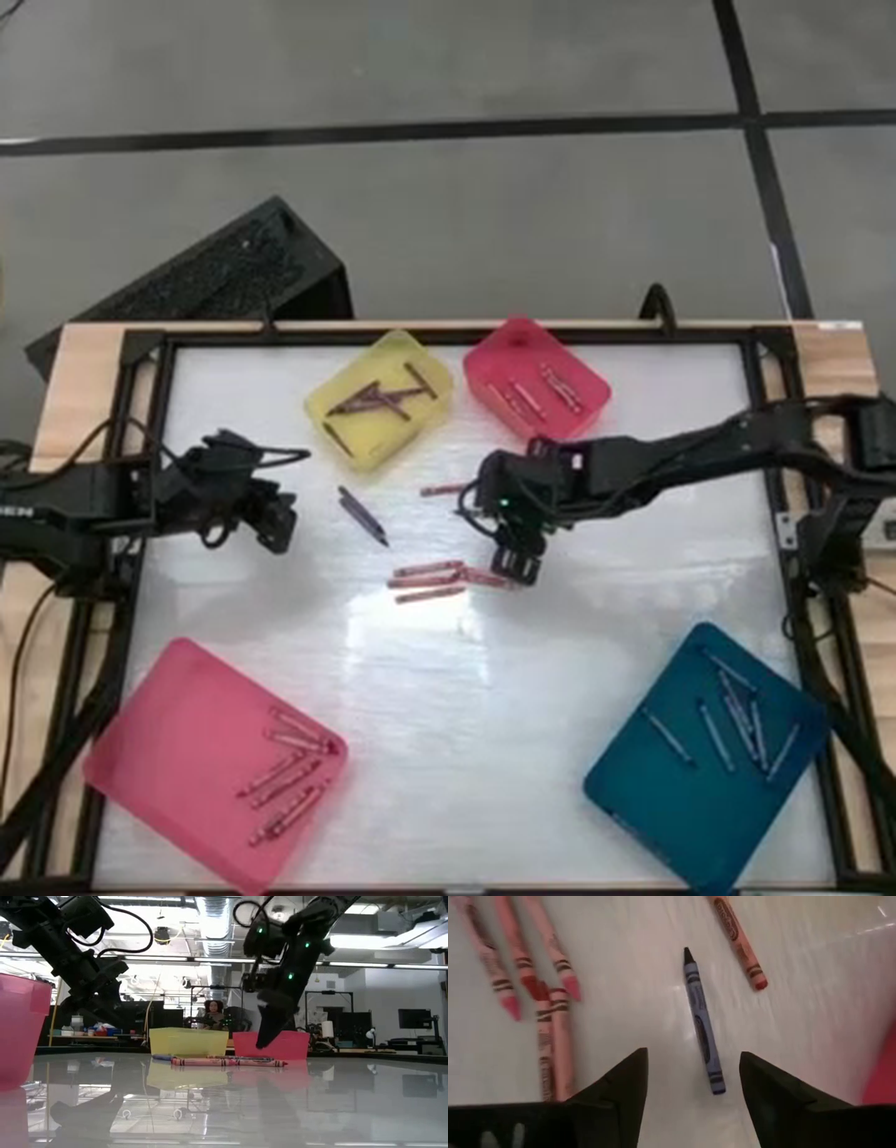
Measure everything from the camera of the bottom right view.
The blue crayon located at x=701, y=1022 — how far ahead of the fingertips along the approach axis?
0.050 metres.
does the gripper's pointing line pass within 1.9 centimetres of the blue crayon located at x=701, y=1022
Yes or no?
Yes.
